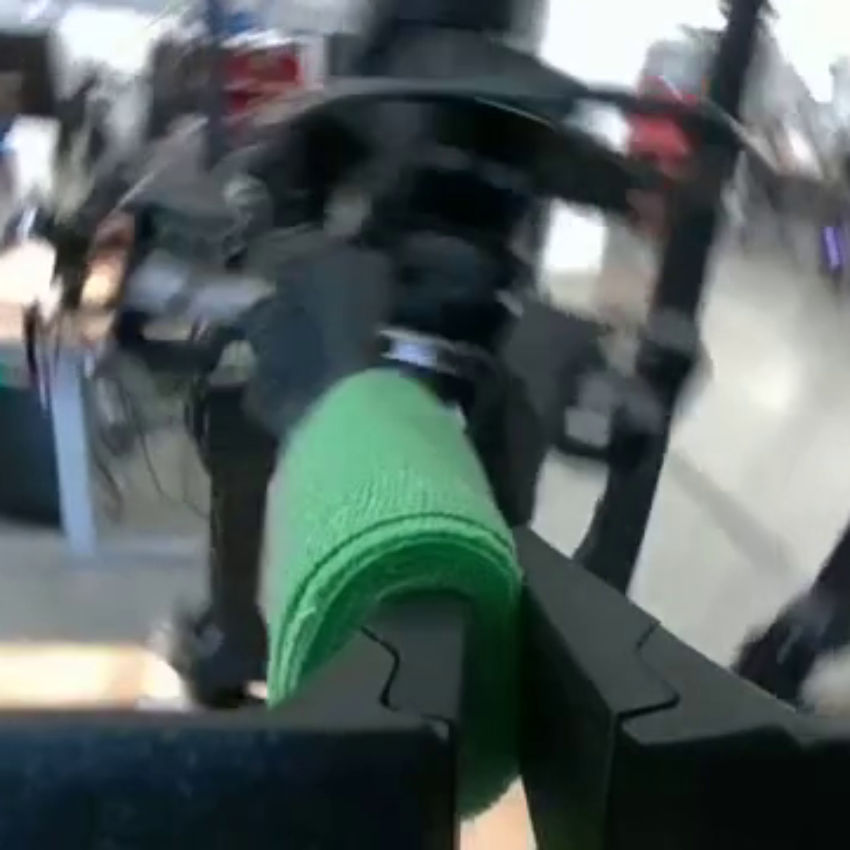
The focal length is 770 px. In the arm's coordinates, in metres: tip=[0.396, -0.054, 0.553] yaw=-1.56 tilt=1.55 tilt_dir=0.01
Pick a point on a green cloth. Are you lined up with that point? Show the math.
Green cloth: pixel (386, 522)
Spot straight below the gripper: (474, 564)
Offset right in the image ≈ -0.013 m
Offset up in the image ≈ -0.020 m (as if seen from straight overhead; perspective puts the point's pixel above the landing spot)
Image right, in the arm's axes = (cos(yaw), sin(yaw)) = (cos(-1.56), sin(-1.56)) = (0.011, -1.000)
Image up, in the arm's axes = (-sin(yaw), cos(yaw)) = (1.000, 0.011)
Move = offset right × image right + offset up × image up = -0.013 × (0.011, -1.000) + (-0.020) × (1.000, 0.011) = (-0.020, 0.013) m
New position = tip + move = (0.396, -0.054) + (-0.020, 0.013) = (0.376, -0.041) m
Length of the move = √((-0.020)² + 0.013²) = 0.024 m
Lined up (within 0.02 m)? 0.024 ≥ 0.02, so no
